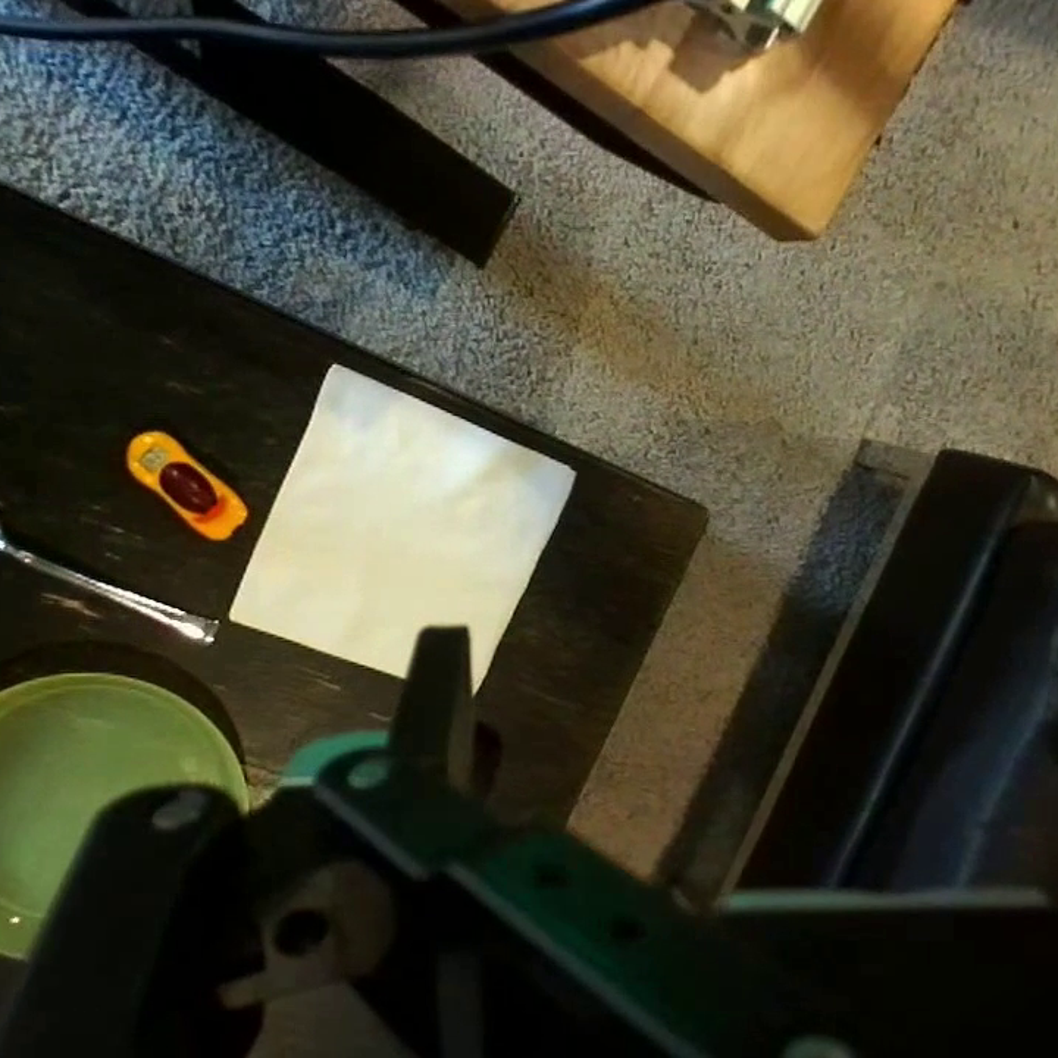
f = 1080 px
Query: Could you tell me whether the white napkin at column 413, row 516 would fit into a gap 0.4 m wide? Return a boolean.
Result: True
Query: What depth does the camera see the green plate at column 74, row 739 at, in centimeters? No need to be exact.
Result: 63 cm
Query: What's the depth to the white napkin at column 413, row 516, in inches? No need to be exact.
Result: 26 in
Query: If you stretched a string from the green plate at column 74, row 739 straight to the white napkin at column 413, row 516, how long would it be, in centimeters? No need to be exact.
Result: 24 cm
